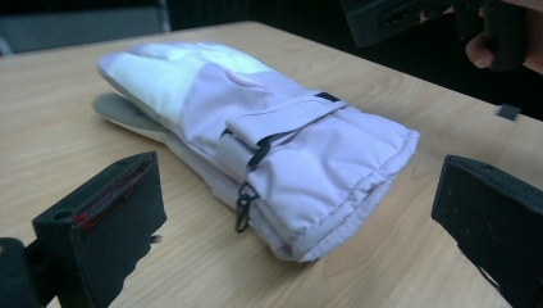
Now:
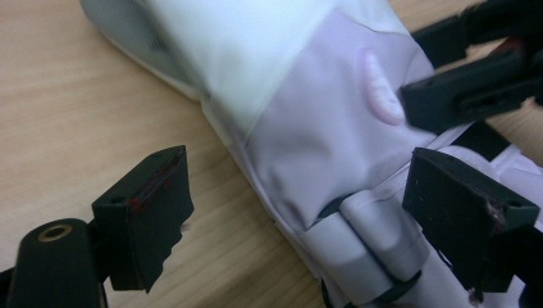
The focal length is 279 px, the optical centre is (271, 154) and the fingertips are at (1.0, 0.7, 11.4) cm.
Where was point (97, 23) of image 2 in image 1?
[102, 114]
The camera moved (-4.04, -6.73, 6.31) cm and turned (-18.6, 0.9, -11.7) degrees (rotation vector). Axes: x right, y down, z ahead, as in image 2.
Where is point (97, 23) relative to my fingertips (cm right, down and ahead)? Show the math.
Match in image 1: (102, 114)
Lens distortion: small
Without the rotation = (102, 114) rotated by (18.6, -0.9, 11.7) degrees = (96, -28)
Parallax in y = -28 - 23 = -51 px
Pixels from centre = -28 - 154 = -182 px
Depth = (focal length · move down - pixels from centre · move ahead) / parallax = (279 · (-6.73) - (-182) · 6.31) / (-51) = (-1877.67 - (-1148.42)) / (-51) = -729.25 / (-51) = 14.3 cm
Right of the camera = (x - centre x) · depth / focal length = (97 - 271) · 14.3 / 279 = -8.9 cm
Down from the camera = (y - centre y) · depth / focal length = (23 - 154) · 14.3 / 279 = -6.7 cm
Offset = (right, down, depth) - fingertips = (-8.9, -6.7, 14.3) - (1.0, 0.7, 11.4) = (-9.9, -7.4, 2.9) cm
Would the fingertips close on that exact spot? no
